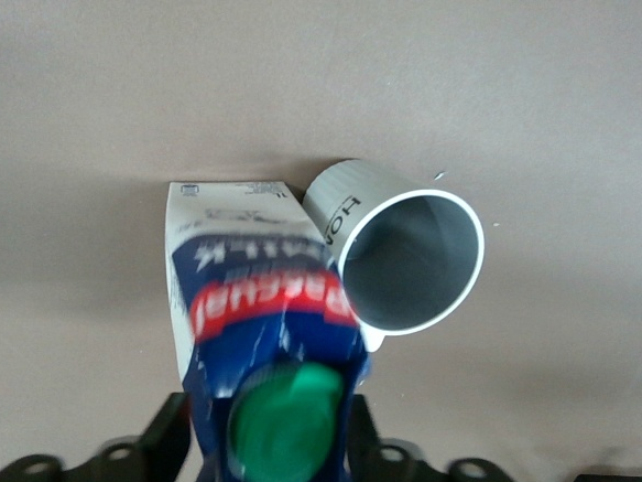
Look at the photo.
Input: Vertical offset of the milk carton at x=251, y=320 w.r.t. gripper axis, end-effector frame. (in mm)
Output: up 49 mm
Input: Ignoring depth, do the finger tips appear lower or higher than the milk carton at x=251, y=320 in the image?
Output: lower
